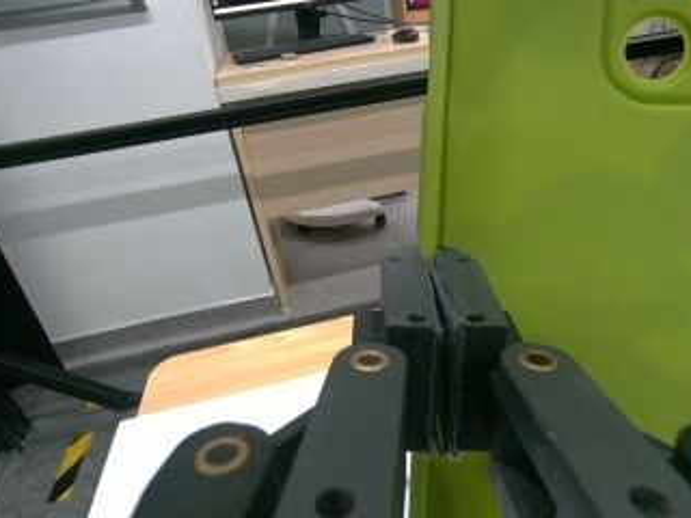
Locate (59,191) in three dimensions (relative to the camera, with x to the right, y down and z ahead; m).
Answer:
(-0.749, -0.179, 1.271)

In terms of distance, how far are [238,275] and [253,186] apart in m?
0.291

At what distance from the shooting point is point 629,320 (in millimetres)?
140

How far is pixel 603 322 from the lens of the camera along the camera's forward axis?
141 mm

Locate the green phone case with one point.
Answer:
(610, 216)

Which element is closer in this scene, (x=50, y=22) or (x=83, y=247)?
(x=50, y=22)

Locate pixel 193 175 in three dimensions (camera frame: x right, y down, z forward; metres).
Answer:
(-0.414, -0.228, 1.307)

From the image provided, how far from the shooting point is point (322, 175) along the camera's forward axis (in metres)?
1.397

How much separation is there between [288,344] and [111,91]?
1.000 m

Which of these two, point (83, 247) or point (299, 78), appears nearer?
point (299, 78)

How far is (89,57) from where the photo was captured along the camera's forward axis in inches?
44.21

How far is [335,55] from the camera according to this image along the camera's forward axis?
1323 millimetres

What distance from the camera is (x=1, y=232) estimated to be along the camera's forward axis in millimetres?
1295

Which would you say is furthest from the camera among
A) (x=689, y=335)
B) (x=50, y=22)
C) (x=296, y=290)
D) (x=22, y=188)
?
(x=296, y=290)

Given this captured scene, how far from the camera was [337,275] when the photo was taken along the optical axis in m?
1.691

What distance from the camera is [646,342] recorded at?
0.462 ft

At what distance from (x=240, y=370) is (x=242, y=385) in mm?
23

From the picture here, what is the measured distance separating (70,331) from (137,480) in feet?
4.396
